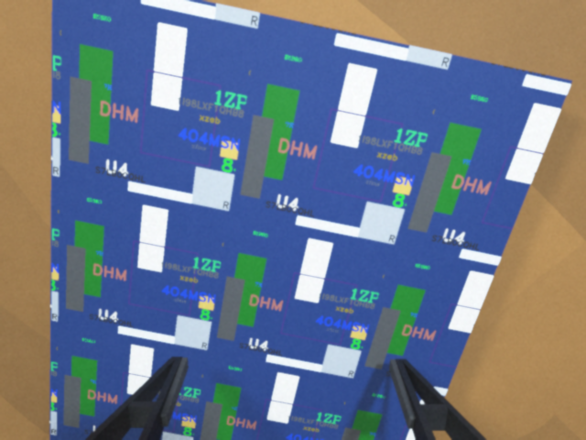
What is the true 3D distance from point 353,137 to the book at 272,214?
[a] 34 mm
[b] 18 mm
a
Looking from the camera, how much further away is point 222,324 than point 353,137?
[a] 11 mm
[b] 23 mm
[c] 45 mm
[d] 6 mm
b
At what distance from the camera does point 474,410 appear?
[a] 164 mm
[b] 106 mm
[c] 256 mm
a
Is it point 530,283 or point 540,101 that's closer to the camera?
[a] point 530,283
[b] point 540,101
b
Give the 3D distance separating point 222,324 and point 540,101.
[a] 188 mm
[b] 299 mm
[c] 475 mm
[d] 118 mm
d
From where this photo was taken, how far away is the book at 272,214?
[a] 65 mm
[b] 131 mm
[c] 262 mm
b
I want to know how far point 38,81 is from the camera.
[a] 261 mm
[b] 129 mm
b
